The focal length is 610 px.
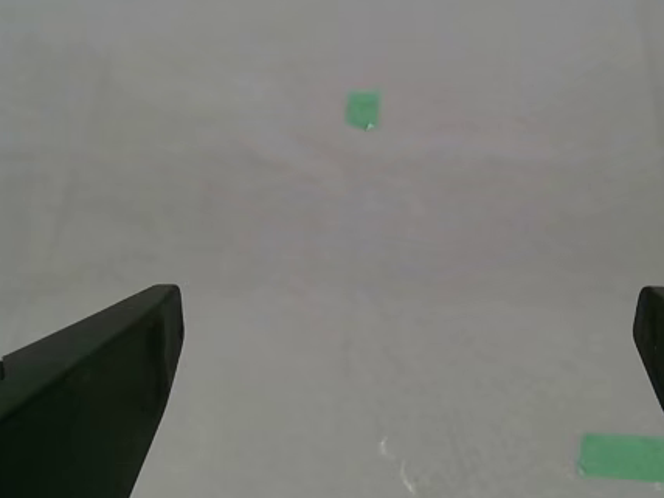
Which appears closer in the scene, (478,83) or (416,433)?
(416,433)

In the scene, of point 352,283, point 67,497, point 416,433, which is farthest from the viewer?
point 352,283

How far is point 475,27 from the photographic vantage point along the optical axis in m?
0.383

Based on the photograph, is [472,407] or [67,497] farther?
[472,407]

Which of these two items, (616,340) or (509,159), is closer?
(616,340)

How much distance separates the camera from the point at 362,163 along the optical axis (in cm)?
34.9

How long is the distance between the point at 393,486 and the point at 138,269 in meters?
0.172

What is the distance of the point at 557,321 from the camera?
0.996ft

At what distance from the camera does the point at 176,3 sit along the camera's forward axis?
0.412 m

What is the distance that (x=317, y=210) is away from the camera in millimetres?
339

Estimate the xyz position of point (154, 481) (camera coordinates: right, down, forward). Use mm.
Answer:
(-82, 107, 290)

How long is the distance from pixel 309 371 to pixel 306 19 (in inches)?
9.14

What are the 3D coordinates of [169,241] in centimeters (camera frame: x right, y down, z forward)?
(-8.9, -0.5, 33.9)

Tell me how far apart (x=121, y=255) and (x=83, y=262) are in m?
0.022

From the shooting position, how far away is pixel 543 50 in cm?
37.1

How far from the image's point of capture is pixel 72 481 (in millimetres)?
76

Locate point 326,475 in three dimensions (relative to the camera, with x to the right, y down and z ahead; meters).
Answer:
(-0.002, 0.103, 0.284)

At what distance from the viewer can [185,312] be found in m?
0.321

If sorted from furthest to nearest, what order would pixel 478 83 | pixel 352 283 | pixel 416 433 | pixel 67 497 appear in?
pixel 478 83 > pixel 352 283 > pixel 416 433 > pixel 67 497

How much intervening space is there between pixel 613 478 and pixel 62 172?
0.334 meters

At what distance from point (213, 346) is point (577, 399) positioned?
0.179m

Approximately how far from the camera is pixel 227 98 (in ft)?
1.232

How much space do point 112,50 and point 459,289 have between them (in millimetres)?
274
